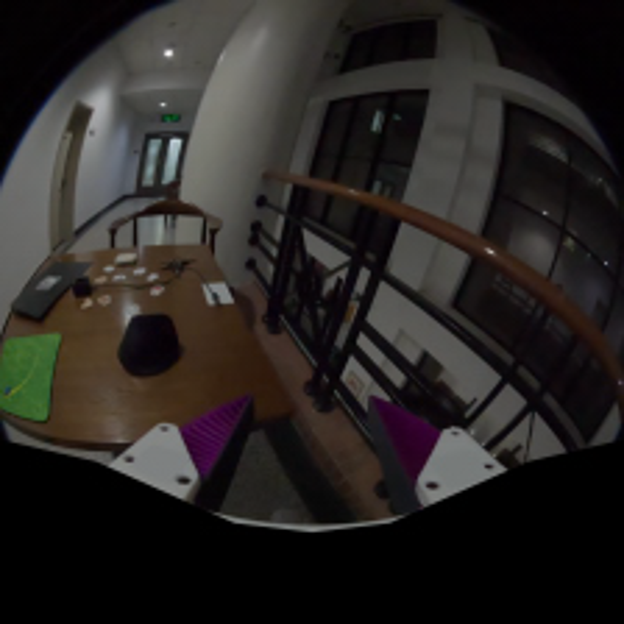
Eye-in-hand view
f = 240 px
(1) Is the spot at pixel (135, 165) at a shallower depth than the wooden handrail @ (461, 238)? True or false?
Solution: false
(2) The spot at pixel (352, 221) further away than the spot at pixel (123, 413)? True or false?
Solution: true
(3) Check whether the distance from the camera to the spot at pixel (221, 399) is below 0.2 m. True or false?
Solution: false
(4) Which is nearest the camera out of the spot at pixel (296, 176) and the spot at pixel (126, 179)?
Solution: the spot at pixel (296, 176)
